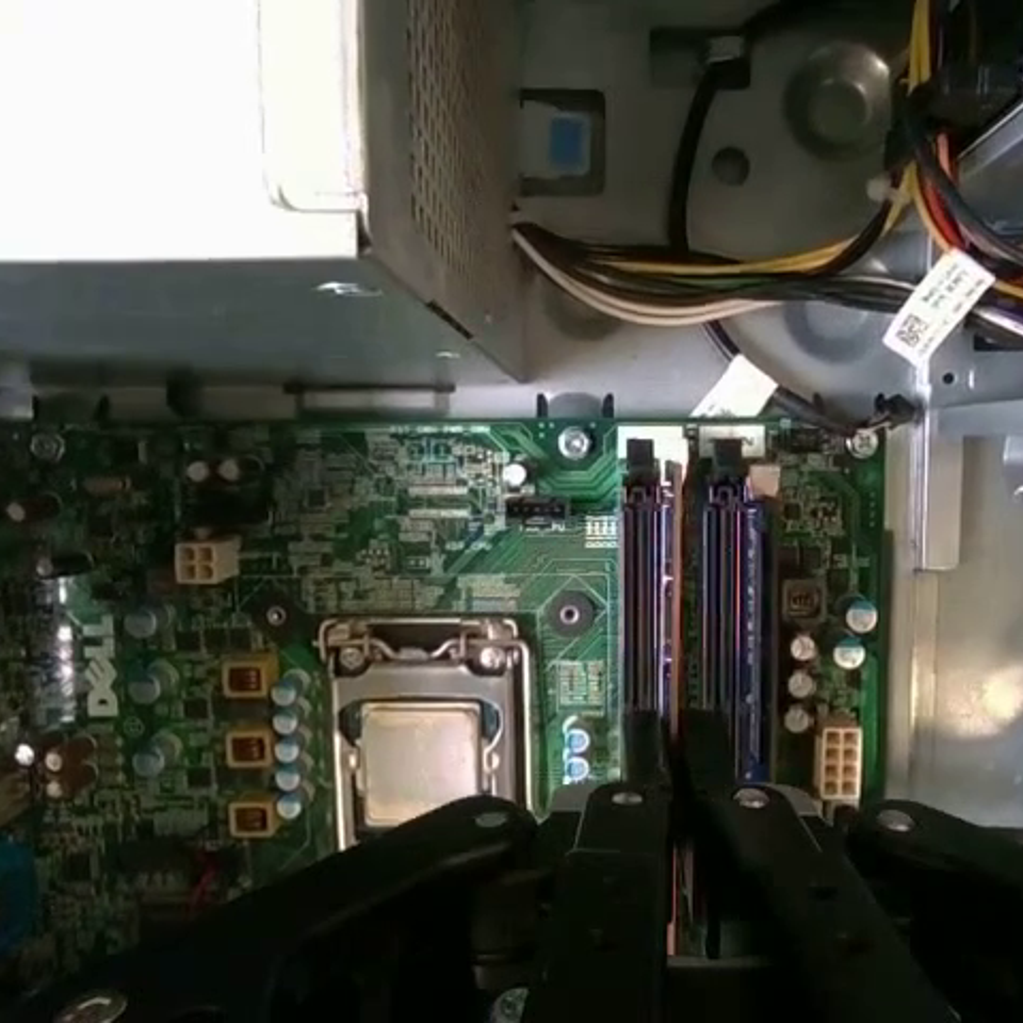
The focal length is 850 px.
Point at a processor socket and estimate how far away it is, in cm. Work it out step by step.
Location: (429, 691)
Edge pixels: (333, 733), (528, 714)
Size in the image = sqrt((528 - 333)^2 + (733 - 714)^2) = 196 px
Physical size: about 5.0 cm
Depth = focal length * physical size / size in the image = 850 * 5.0 / 196 = 21.7 cm
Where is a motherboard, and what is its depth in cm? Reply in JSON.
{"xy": [226, 648], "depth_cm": 21.5}
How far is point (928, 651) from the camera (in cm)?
23.4
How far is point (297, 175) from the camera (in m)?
0.067
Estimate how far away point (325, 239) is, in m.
0.068
